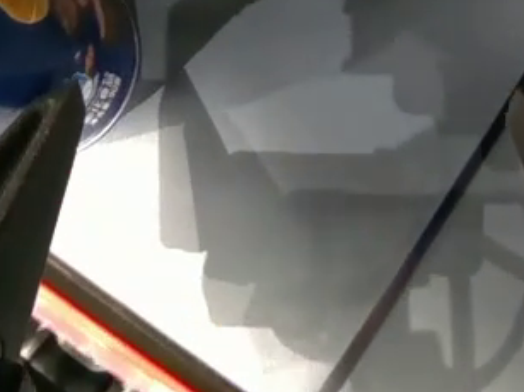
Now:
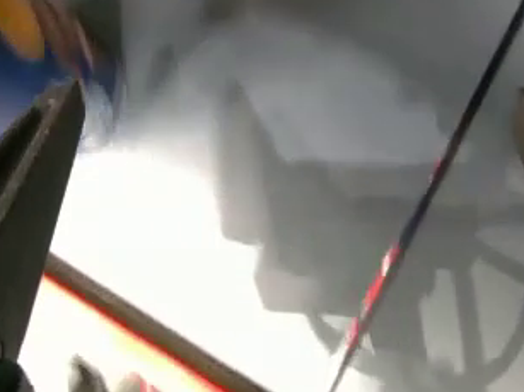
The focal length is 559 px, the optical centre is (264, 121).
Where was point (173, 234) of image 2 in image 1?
[153, 211]
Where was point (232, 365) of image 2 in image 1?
[212, 367]
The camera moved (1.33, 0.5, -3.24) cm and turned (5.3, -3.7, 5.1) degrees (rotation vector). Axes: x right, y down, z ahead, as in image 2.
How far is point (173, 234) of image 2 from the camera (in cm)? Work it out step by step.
Same point in image 1: (153, 211)
Lens distortion: small
With the camera's turn undone = (153, 211) rotated by (-5.3, 3.7, -5.1) degrees = (199, 272)
Parallax in y = 272 - 234 = 38 px
Pixels from centre = 272 - 121 = 151 px
Depth = (focal length * move down - pixels from centre * move ahead) / parallax = (559 * 0.5 - 151 * (-3.24)) / 38 = (279.5 - (-489.24)) / 38 = 768.74 / 38 = 20.2 cm
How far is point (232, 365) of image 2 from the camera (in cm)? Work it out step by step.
Same point in image 1: (212, 367)
Lens distortion: small
With the camera's turn undone = (212, 367) rotated by (-5.3, 3.7, -5.1) degrees = (272, 433)
Parallax in y = 433 - 365 = 68 px
Pixels from centre = 433 - 121 = 312 px
Depth = (focal length * move down - pixels from centre * move ahead) / parallax = (559 * 0.5 - 312 * (-3.24)) / 68 = (279.5 - (-1010.88)) / 68 = 1290.38 / 68 = 19.0 cm
